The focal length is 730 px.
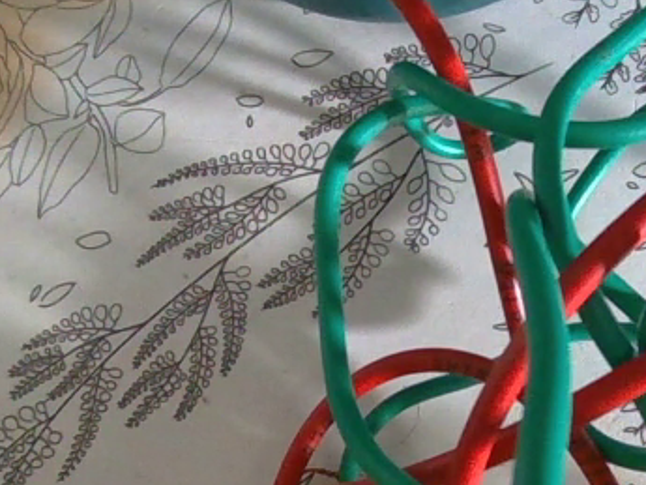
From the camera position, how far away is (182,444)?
0.111 meters

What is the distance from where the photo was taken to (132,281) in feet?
0.399

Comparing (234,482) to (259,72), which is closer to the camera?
(234,482)

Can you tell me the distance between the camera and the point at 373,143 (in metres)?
0.123

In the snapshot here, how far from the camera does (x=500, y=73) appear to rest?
0.125m

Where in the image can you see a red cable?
[500,259]

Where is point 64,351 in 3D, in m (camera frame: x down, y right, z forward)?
(0.017, -0.040, 0.119)

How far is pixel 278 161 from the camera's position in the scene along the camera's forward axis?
0.125 m

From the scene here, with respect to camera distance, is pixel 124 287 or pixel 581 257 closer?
pixel 581 257

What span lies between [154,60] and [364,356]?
0.214 feet

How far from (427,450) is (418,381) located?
0.034 ft

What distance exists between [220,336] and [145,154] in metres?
0.035

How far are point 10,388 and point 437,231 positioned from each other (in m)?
0.070

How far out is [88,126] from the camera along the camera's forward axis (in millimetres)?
133

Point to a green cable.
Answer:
[543, 414]

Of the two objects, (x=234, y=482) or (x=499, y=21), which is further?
(x=499, y=21)

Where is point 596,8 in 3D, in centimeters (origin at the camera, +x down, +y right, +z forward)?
(-4.2, 4.8, 12.6)

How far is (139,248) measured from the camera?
0.124m

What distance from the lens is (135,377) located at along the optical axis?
0.380ft
